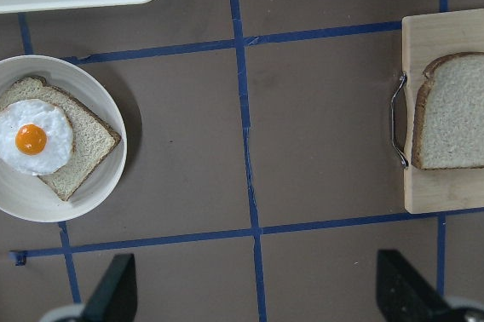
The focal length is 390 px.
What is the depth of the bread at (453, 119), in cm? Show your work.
Actual size ≈ 13.2 cm
Endpoints: (453, 54), (453, 168)
Size in the image = 168 − 54 = 114 px
Distance = focal length × actual size / size in the image = 390 × 13.2 / 114 = 45.2 cm
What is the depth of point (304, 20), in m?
0.454
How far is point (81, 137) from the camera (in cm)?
45.7
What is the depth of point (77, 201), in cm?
48.2
